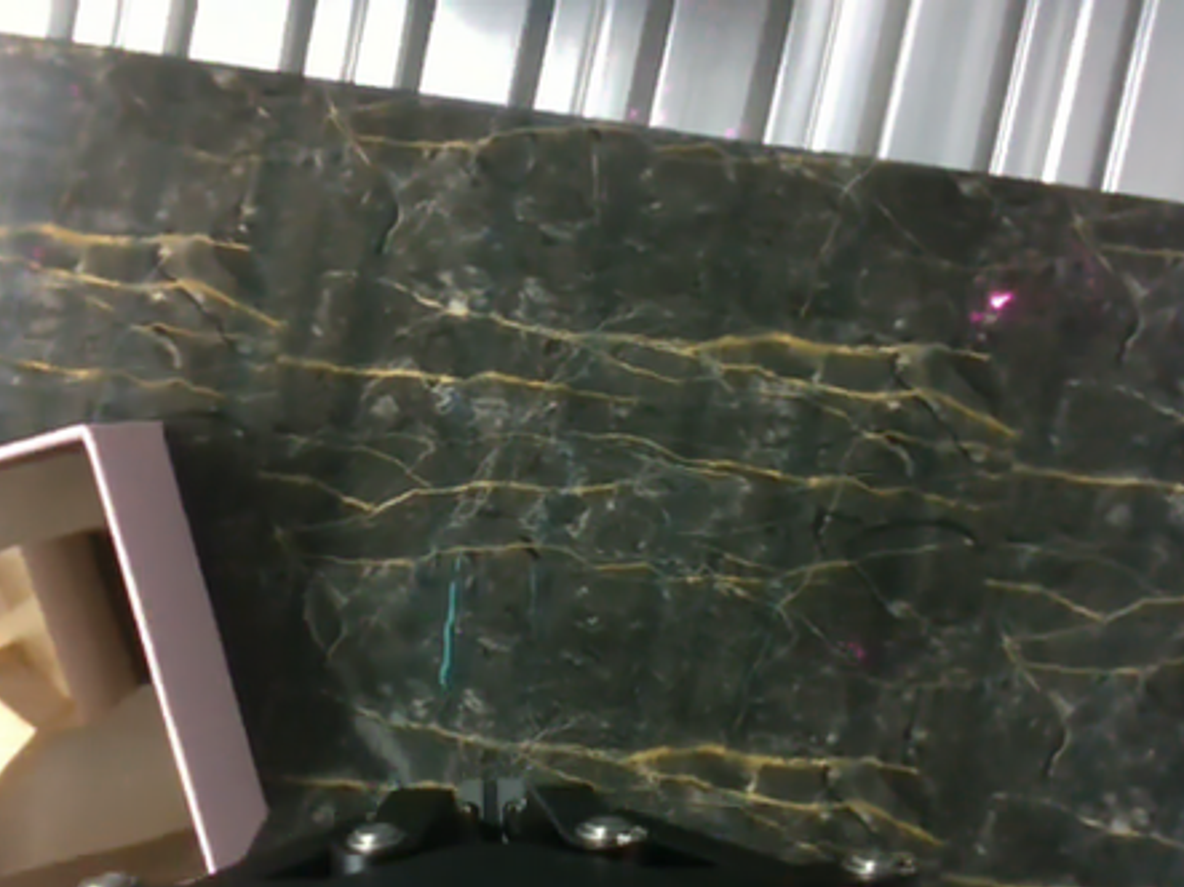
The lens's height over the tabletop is 42.2 centimeters.
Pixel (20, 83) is 0.0 centimeters above the tabletop.
